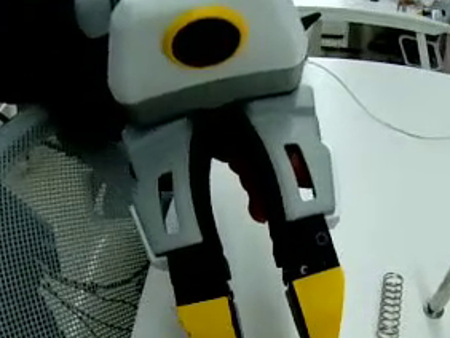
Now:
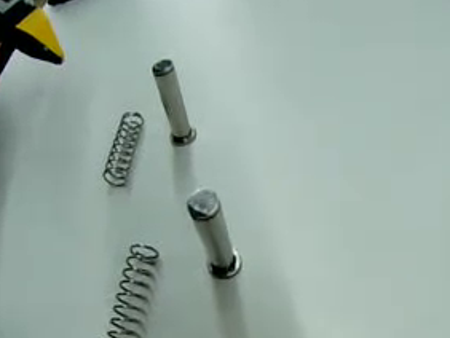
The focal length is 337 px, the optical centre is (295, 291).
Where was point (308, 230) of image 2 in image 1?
out of view
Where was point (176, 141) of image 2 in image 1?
[429, 313]
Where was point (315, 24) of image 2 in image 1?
out of view
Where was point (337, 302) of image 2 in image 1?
out of view
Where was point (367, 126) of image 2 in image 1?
out of view
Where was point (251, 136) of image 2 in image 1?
out of view
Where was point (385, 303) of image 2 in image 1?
out of view
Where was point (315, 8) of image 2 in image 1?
out of view
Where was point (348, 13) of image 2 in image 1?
out of view
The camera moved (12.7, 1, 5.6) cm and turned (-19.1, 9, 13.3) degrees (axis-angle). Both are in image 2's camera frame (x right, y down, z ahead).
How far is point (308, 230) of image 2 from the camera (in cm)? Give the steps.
In image 1: out of view, so can't triangulate
Depth by eye ≈ 17.2 cm
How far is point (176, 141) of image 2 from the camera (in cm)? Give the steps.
In image 1: (429, 313)
Lens distortion: too large to triangulate
Depth by eye ≈ 18.3 cm
